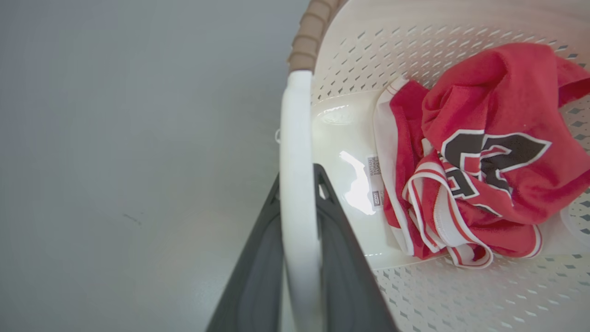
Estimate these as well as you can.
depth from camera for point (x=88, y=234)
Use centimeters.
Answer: Roughly 22.1 cm from the viewpoint.
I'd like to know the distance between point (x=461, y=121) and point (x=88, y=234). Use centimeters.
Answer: About 34.1 cm.
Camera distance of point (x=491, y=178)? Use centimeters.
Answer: 15.0 cm, roughly.
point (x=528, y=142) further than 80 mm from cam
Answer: Yes
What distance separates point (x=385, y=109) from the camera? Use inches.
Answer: 7.5 in, roughly.
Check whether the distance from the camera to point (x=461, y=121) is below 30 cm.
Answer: Yes
